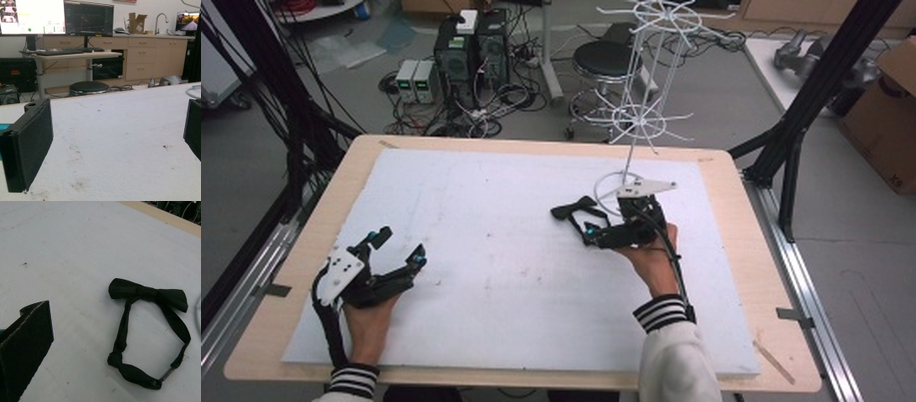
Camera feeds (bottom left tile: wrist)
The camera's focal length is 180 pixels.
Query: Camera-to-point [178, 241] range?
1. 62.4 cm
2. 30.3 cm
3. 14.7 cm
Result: 2. 30.3 cm
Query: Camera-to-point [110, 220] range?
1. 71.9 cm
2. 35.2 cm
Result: 2. 35.2 cm
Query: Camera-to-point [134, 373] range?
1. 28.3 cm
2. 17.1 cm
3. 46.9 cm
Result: 2. 17.1 cm
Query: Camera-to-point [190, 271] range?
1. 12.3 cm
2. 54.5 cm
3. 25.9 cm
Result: 3. 25.9 cm
